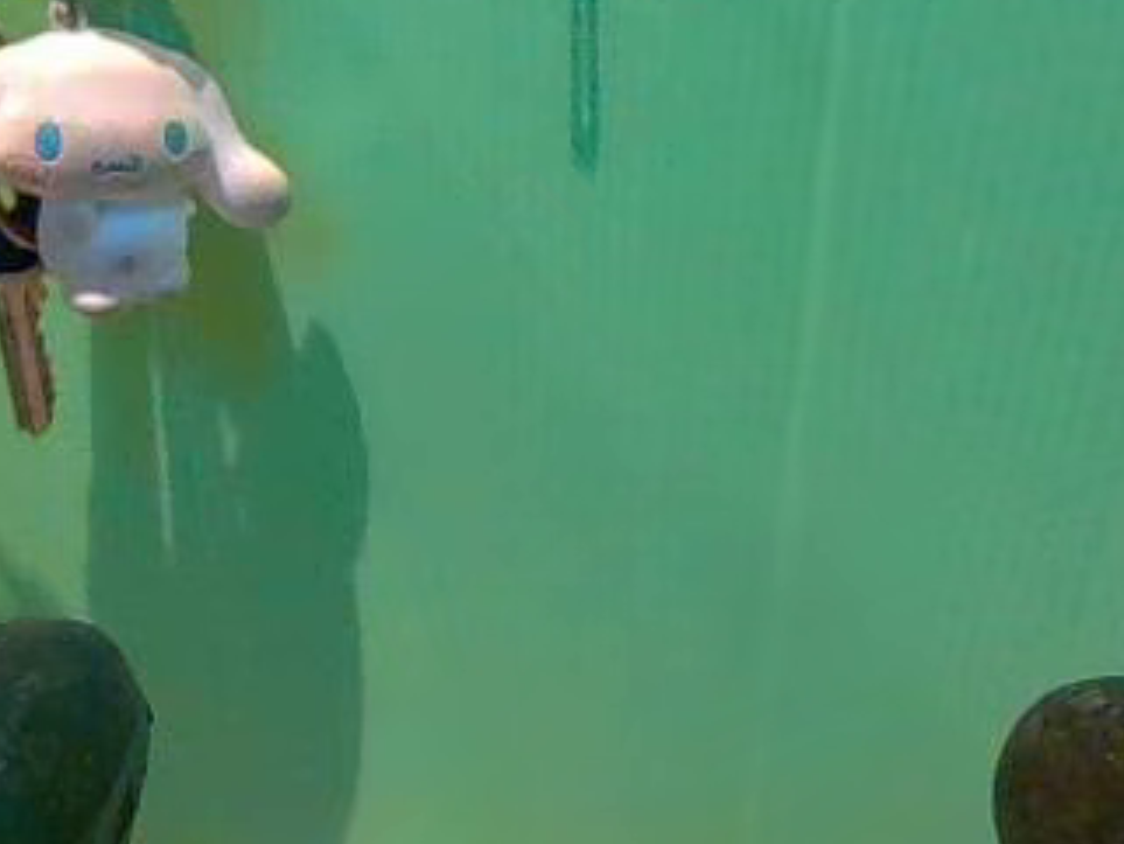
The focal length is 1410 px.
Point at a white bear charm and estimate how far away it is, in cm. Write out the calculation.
Pixel: (89, 120)
Endpoints: (51, 276), (165, 51)
Apparent span = √((165 - 51)² + (276 - 51)²) = 252 px
True span ≈ 3.6 cm
Depth = focal length · true span / apparent span = 1410 · 3.6 / 252 = 20.1 cm
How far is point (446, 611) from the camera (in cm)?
27.3
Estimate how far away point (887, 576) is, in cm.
21.7
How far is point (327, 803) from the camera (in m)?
0.322
